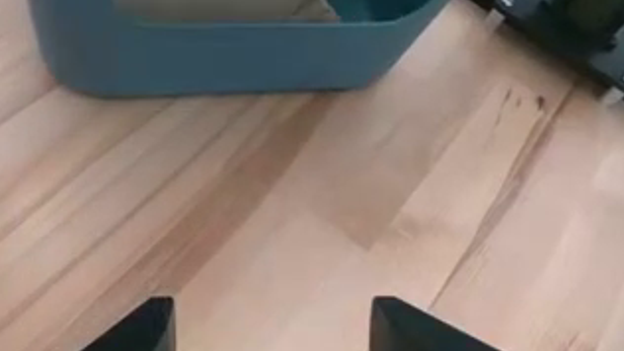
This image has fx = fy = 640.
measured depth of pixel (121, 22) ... 0.333 meters
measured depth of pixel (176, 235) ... 0.350 meters
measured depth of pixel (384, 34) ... 0.406 meters
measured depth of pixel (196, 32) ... 0.351 meters
